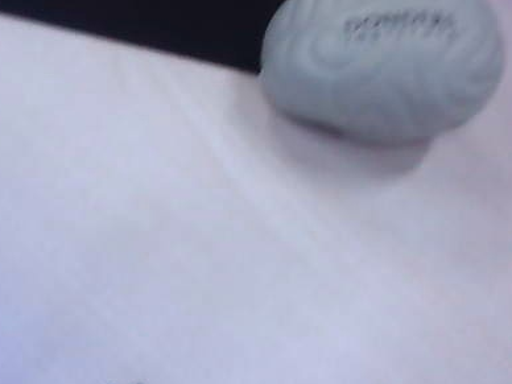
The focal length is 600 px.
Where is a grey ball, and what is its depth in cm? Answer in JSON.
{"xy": [383, 52], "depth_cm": 17.3}
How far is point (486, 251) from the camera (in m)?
0.196
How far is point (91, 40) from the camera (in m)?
0.215
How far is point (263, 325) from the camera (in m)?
0.169
